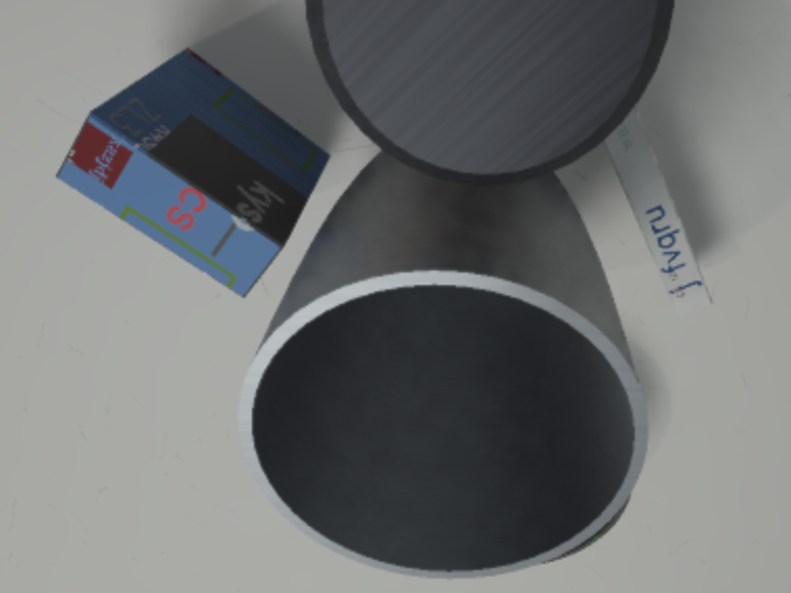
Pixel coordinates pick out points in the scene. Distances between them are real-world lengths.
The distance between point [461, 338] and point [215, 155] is 4.2 inches.
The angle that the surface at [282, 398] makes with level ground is 89°.
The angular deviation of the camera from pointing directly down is 32°.
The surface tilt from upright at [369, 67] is 90°.
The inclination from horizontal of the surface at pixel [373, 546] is 89°.
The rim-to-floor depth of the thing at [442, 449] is 5.3 inches.
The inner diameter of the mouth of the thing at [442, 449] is 3.4 inches.
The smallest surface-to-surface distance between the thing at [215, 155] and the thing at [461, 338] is 0.3 inches.
